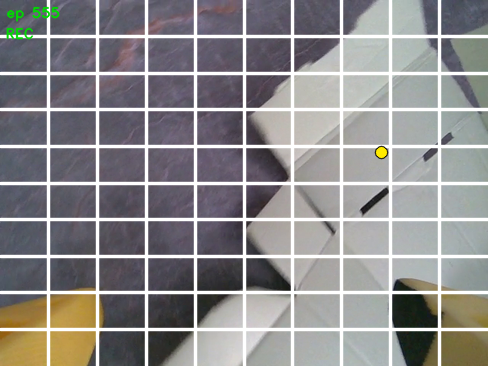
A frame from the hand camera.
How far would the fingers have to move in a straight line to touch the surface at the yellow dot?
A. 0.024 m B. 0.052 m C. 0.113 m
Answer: C
